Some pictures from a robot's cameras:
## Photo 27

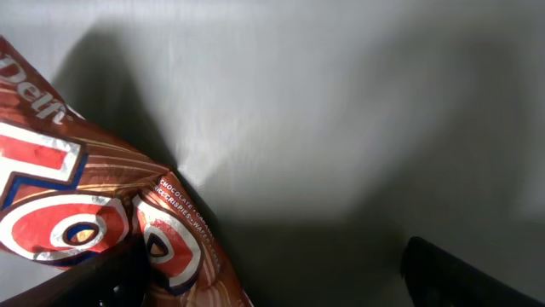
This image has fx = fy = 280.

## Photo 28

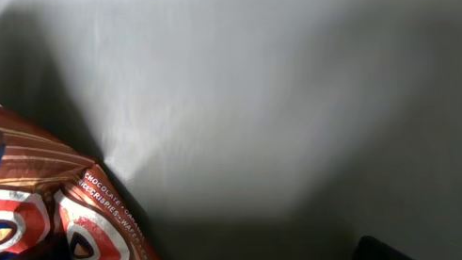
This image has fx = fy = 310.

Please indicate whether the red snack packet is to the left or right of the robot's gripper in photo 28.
left
